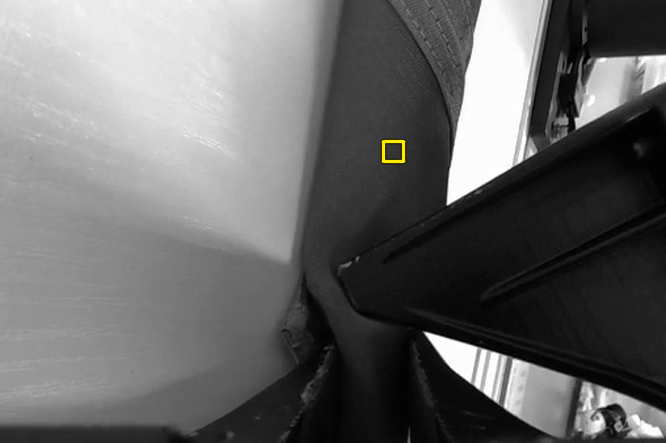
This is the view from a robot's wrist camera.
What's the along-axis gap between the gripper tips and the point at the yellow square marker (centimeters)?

2.6 cm

